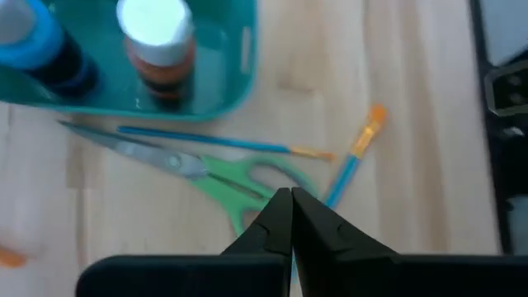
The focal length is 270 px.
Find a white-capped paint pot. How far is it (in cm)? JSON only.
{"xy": [154, 20], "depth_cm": 10.9}
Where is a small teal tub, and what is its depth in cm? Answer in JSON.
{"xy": [226, 23], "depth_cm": 20.9}
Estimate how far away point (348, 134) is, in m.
0.243
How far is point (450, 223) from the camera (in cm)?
26.2
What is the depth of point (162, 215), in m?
0.195
